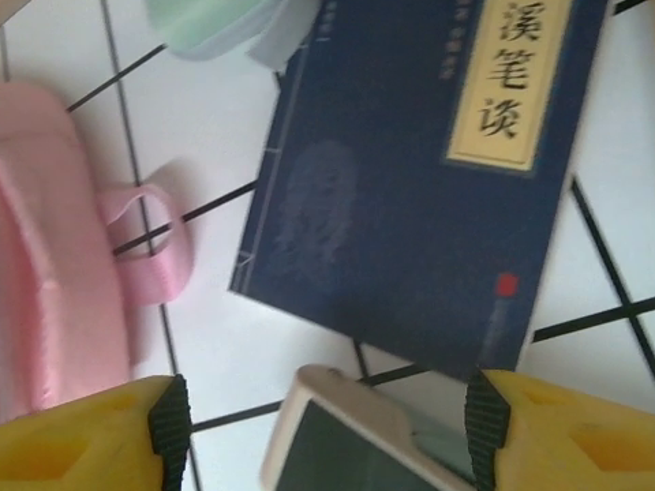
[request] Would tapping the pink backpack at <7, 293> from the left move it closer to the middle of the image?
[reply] yes
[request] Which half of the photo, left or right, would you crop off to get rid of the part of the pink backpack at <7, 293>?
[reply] left
